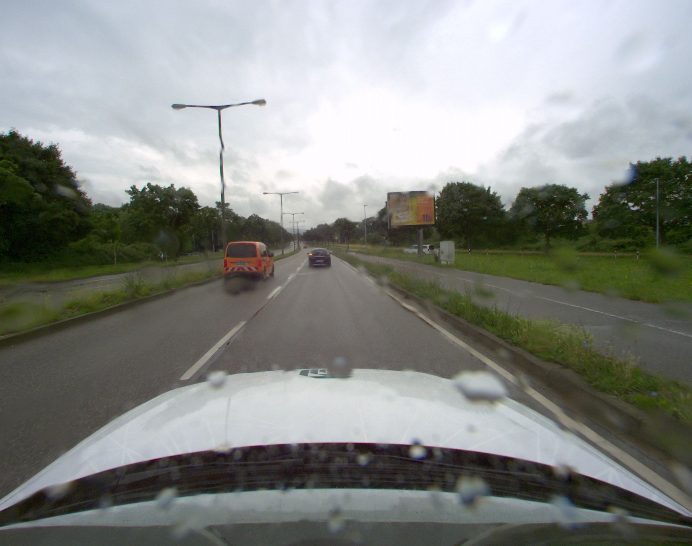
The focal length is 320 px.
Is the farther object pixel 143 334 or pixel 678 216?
pixel 678 216

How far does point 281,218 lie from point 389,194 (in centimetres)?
2854

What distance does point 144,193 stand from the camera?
37381 millimetres

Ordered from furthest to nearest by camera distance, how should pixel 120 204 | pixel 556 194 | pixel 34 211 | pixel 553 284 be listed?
pixel 120 204 → pixel 556 194 → pixel 34 211 → pixel 553 284

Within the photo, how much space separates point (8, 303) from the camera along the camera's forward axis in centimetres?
565

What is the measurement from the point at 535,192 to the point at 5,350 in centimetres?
5404

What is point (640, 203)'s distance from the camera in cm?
4128

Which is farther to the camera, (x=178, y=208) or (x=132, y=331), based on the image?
(x=178, y=208)

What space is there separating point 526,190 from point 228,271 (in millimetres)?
48273

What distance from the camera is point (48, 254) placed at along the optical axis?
90.9ft

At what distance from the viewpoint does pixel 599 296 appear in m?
7.80

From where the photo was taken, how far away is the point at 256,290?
35.9 feet

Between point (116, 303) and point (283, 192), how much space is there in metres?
44.5

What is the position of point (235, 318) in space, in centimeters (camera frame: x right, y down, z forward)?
(-238, 94, 680)

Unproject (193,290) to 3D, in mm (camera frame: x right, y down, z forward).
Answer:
(-5403, 599, 11096)

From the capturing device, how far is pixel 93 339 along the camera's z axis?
5298mm

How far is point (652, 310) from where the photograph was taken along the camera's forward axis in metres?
6.43

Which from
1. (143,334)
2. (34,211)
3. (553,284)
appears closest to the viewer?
(143,334)

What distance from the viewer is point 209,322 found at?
645 centimetres

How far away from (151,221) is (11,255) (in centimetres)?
1225

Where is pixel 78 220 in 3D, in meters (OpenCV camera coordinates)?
(-26.54, -5.11, 29.80)

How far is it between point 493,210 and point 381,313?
50951mm

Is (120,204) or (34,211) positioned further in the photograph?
(120,204)
